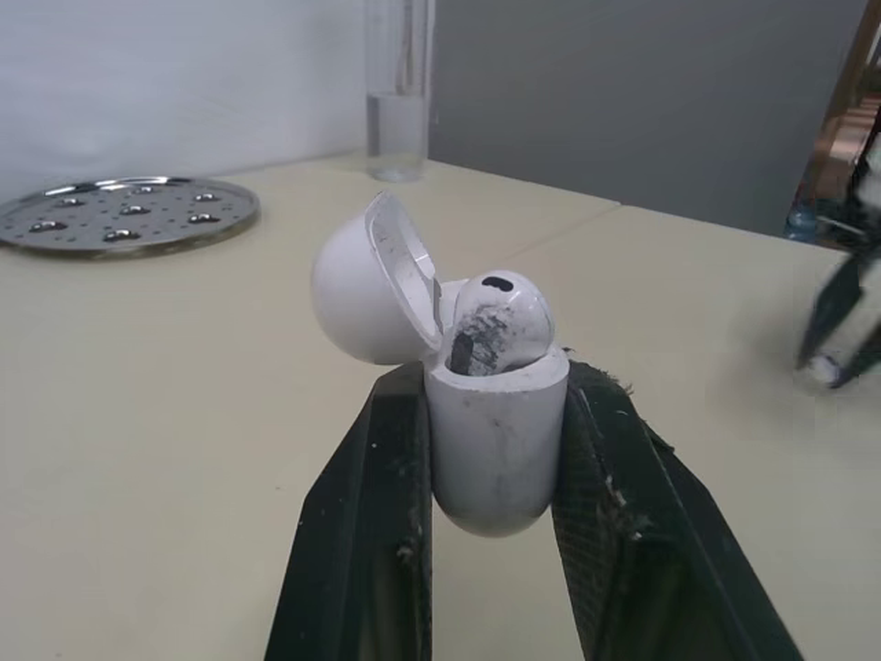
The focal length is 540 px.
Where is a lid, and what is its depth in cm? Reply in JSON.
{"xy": [375, 285], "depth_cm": 7.3}
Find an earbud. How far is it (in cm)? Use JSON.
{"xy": [503, 322], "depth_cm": 7.3}
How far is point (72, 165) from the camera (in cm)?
52.5
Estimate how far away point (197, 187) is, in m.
0.53
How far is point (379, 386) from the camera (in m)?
0.08
